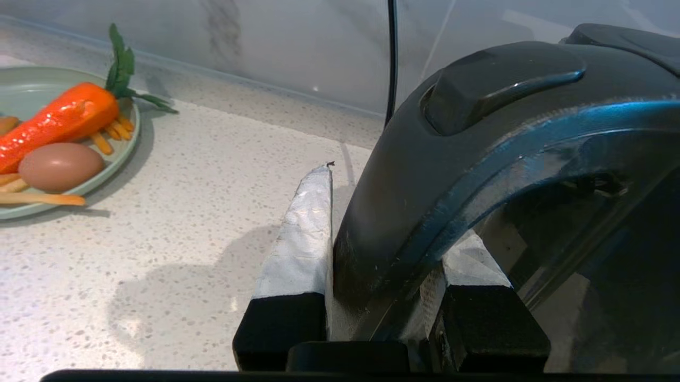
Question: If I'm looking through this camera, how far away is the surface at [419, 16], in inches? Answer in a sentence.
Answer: The surface at [419, 16] is at a depth of 12.7 inches.

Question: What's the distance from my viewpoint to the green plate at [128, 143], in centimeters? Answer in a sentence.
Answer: The depth of the green plate at [128, 143] is 32.6 centimeters.

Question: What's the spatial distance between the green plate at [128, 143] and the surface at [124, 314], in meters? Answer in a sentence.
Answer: The Euclidean distance from the green plate at [128, 143] to the surface at [124, 314] measures 0.160 meters.

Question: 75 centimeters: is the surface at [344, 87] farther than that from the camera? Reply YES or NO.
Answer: NO.

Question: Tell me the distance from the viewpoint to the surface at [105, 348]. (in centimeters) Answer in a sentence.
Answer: The distance between the lens and the surface at [105, 348] is 24.5 centimeters.

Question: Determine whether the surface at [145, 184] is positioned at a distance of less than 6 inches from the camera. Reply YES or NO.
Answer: NO.

